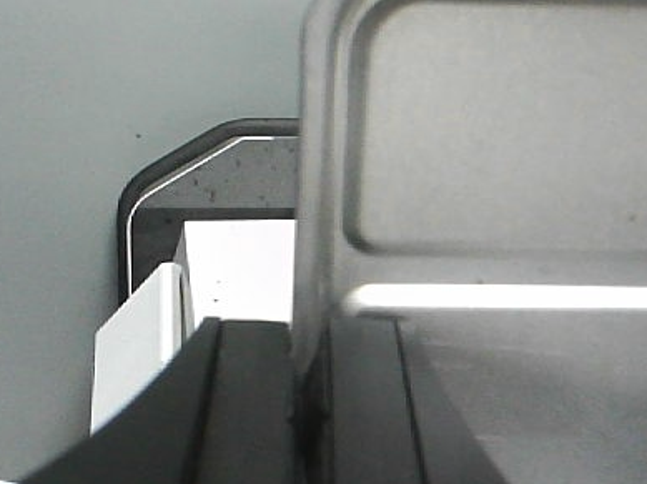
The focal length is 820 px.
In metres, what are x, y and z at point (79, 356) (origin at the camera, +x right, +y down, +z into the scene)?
(-0.300, 0.141, 1.007)

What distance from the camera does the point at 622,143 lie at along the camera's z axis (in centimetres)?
12.1

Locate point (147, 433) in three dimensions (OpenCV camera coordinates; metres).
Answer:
(-0.018, 0.020, 0.085)

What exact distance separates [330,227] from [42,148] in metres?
0.824

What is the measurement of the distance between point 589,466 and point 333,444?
0.066m

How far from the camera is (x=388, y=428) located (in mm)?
91

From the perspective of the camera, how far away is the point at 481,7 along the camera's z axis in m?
0.111

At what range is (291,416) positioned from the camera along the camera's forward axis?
10.0 centimetres

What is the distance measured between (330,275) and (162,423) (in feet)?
0.133

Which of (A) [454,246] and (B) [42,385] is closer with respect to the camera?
(A) [454,246]

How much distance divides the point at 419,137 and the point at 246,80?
2.889 ft

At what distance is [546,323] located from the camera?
0.128 m

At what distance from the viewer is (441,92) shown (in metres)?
0.115

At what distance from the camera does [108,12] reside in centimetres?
86.9

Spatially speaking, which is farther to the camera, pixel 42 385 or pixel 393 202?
pixel 42 385

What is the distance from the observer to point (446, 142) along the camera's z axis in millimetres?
118

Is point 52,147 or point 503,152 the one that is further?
point 52,147

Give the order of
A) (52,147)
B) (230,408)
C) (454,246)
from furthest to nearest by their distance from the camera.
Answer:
(52,147)
(454,246)
(230,408)

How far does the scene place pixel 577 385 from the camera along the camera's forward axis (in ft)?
0.435

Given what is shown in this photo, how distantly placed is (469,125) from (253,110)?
91.5 cm

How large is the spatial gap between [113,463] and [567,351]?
7.8 cm

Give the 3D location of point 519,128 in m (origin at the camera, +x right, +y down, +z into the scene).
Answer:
(0.028, -0.016, 0.118)

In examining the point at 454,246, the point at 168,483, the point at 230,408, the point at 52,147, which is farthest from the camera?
the point at 52,147
